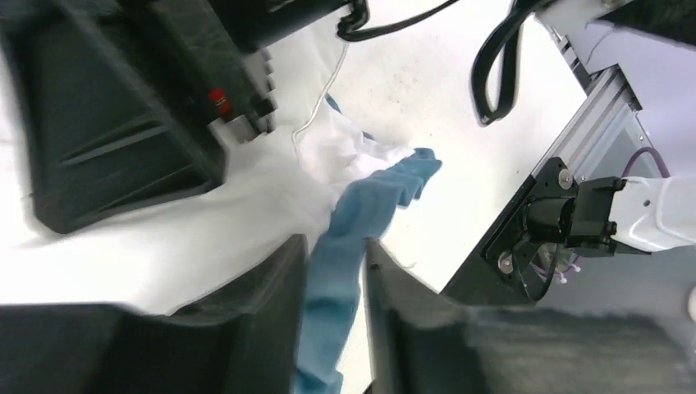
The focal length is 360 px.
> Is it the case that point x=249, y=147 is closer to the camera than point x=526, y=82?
yes
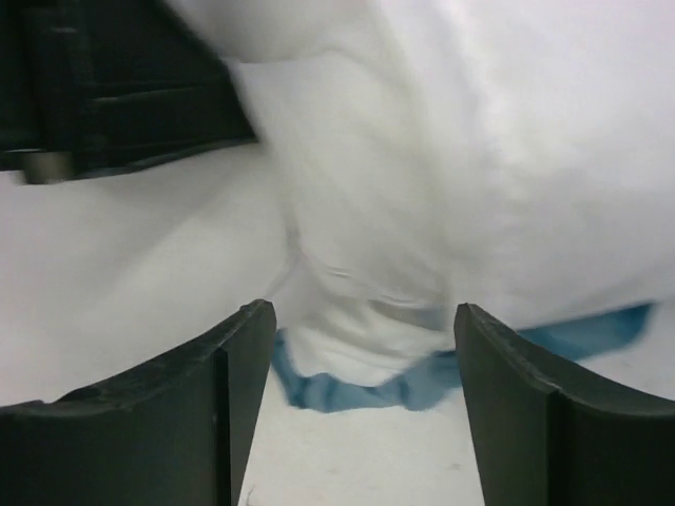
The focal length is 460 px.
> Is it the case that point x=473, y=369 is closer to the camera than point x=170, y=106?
yes
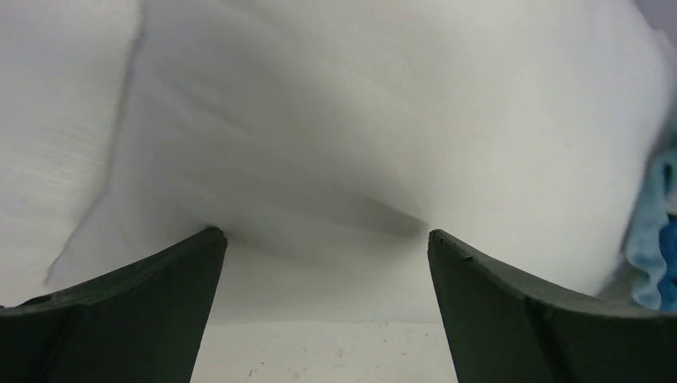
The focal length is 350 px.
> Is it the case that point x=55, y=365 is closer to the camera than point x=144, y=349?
yes
